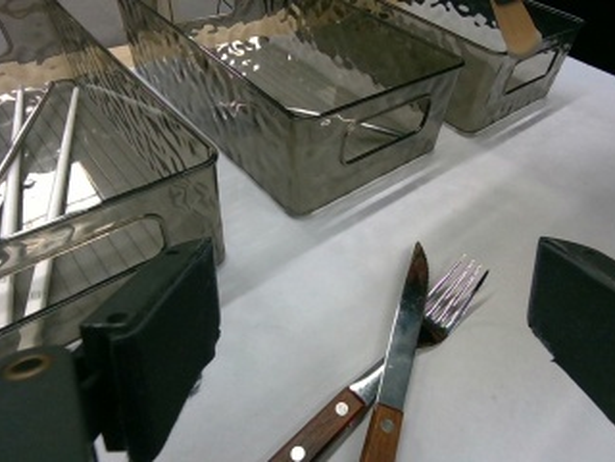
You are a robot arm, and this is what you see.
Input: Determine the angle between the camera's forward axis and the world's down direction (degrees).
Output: 44 degrees.
